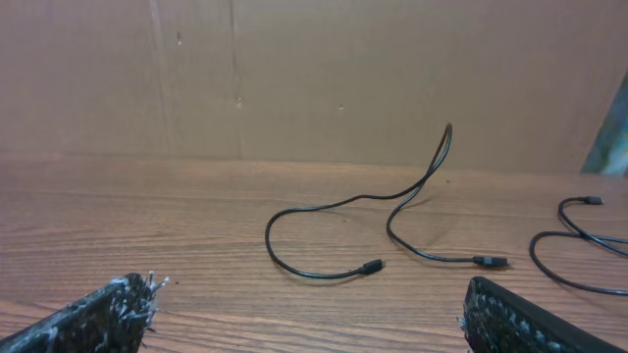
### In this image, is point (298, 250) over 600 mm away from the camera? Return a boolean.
False

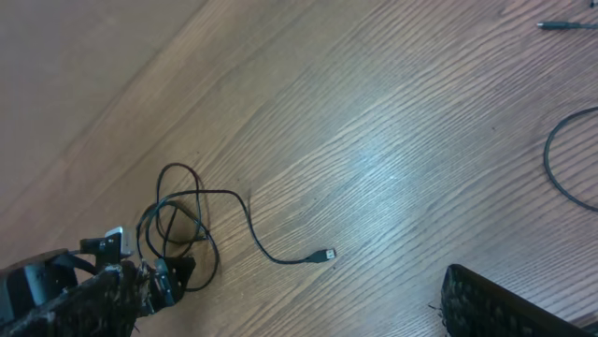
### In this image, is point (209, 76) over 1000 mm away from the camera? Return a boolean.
False

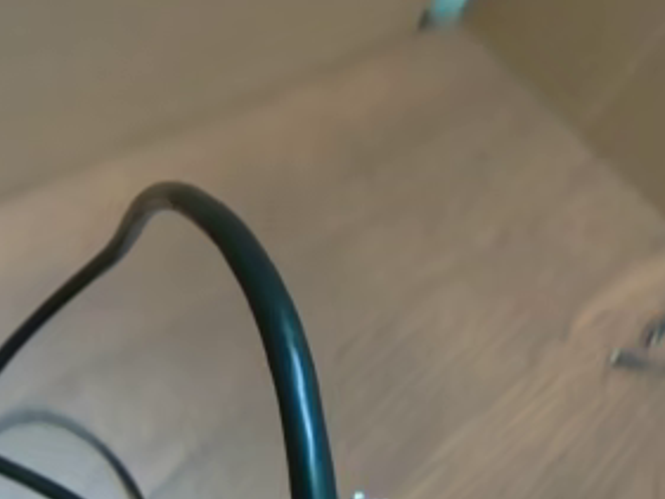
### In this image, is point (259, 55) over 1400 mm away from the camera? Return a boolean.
False

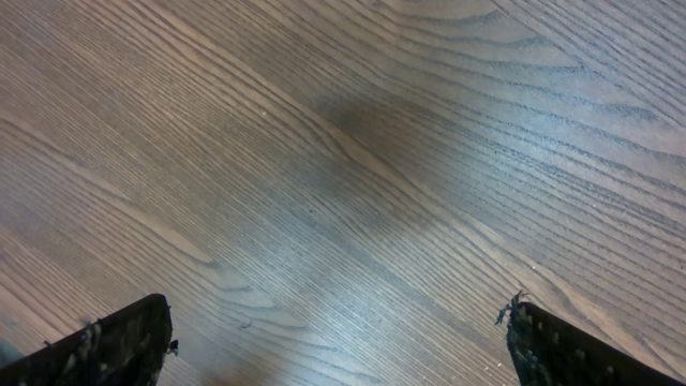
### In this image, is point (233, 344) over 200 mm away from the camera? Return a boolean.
True

